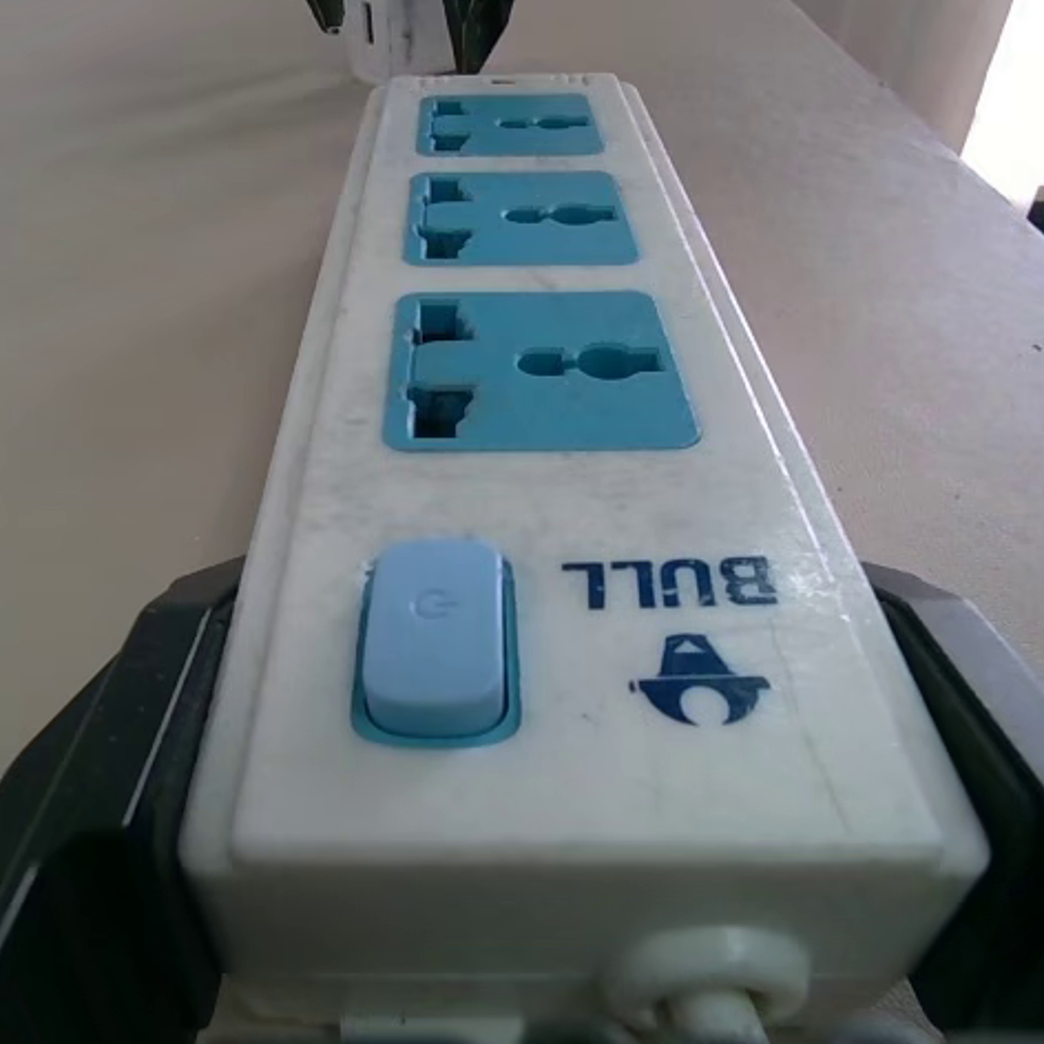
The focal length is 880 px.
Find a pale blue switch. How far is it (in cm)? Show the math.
Pixel: (436, 607)
Endpoints: (366, 639), (505, 639)
Apparent span = 505 - 366 = 139 px
Real span ~ 1.0 cm
Depth = focal length * real span / apparent span = 880 * 1.0 / 139 = 6.3 cm
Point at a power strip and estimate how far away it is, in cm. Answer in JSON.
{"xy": [569, 739], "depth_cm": 6.3}
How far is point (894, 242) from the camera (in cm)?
18.7
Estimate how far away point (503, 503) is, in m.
0.081
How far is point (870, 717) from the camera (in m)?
0.064
